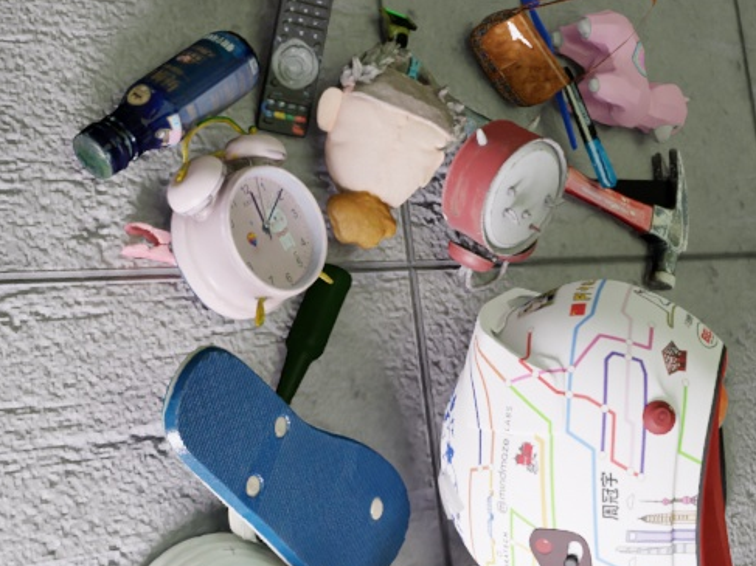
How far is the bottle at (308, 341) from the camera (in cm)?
112.8
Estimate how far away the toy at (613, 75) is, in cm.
140.8
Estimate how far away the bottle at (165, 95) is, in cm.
107.7
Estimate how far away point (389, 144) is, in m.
1.146
